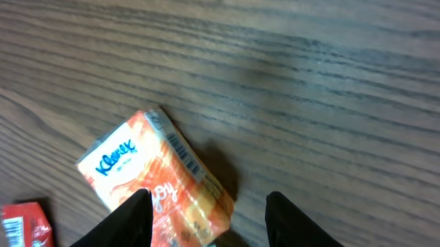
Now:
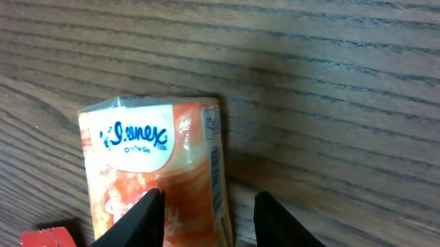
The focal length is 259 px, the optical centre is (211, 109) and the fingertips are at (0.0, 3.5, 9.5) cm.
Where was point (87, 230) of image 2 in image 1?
[54, 207]
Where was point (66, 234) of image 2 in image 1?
[38, 208]
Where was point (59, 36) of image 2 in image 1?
[40, 59]
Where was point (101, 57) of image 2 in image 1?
[71, 79]
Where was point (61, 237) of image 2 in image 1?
[34, 210]
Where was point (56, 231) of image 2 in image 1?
[31, 205]
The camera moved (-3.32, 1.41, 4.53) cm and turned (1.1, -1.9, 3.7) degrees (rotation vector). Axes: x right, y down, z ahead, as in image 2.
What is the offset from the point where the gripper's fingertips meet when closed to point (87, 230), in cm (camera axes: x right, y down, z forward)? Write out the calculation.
Same point in image 1: (54, 207)
Lens distortion: small
Corrected for the turn = (54, 207) rotated by (-1.1, 1.9, -3.7) degrees = (71, 220)
Parallax in x = 71 - 87 = -16 px
Pixels from centre = 71 - 211 = -140 px
Depth = (focal length · move right - pixels from centre · move ahead) / parallax = (259 · (-3.32) - (-140) · 4.53) / (-16) = (-859.88 - (-634.2)) / (-16) = -225.68 / (-16) = 14.1 cm
Right of the camera ≈ -6.9 cm
Down from the camera ≈ 6.7 cm
Offset = (right, down, depth) - fingertips = (-6.9, 6.7, 14.1) - (0.0, 3.5, 9.5) = (-6.9, 3.2, 4.6) cm
If I closed now, would that point be between the fingertips? no
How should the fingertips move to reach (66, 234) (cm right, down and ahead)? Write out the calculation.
Same point in image 1: (38, 208)
Lens distortion: small
Corrected for the turn = (38, 208) rotated by (-1.1, 1.9, -3.7) degrees = (56, 222)
Parallax in y = 222 - 234 = -12 px
Pixels from centre = 222 - 109 = 113 px
Depth = (focal length · move down - pixels from centre · move ahead) / parallax = (259 · 1.41 - 113 · 4.53) / (-12) = (365.19 - 511.89) / (-12) = -146.7 / (-12) = 12.2 cm
Right of the camera = (x - centre x) · depth / focal length = (66 - 211) · 12.2 / 259 = -6.8 cm
Down from the camera = (y - centre y) · depth / focal length = (234 - 109) · 12.2 / 259 = 5.9 cm
Offset = (right, down, depth) - fingertips = (-6.8, 5.9, 12.2) - (0.0, 3.5, 9.5) = (-6.8, 2.4, 2.7) cm
If I closed now, would that point be between the fingertips? no
